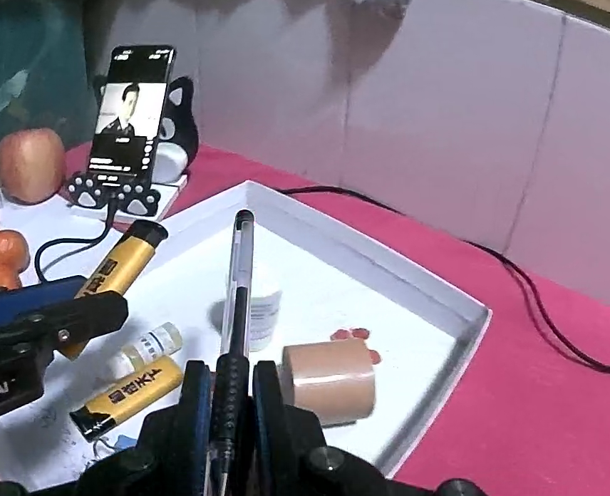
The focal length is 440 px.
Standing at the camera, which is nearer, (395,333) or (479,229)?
(395,333)

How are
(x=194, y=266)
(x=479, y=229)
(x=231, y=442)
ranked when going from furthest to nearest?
(x=479, y=229) → (x=194, y=266) → (x=231, y=442)

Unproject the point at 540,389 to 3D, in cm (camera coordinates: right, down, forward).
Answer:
(18.7, 10.6, 29.3)

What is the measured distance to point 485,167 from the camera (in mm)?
391

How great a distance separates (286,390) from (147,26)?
48.4 cm

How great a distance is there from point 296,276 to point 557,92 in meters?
0.286

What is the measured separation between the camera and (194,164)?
504 millimetres

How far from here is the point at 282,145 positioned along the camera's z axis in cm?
49.4

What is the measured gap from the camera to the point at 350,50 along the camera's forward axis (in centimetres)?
39.8

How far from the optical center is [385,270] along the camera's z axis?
1.153ft

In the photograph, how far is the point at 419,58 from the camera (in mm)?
371

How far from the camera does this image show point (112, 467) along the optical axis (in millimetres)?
69

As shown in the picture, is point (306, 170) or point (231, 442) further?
point (306, 170)

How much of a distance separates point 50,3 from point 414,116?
45.1 cm

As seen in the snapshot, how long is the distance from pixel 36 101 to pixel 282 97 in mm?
310

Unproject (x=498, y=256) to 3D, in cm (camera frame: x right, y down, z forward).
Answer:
(19.9, 0.8, 41.8)

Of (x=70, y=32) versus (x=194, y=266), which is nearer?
(x=194, y=266)

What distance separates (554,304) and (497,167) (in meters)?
0.140

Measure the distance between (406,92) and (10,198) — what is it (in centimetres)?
44.8

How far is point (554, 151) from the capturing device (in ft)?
1.142

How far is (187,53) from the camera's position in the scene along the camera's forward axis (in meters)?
0.486

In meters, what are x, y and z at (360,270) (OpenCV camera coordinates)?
(0.047, 0.019, 0.366)

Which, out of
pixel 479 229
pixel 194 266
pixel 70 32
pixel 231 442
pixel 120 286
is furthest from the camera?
pixel 70 32
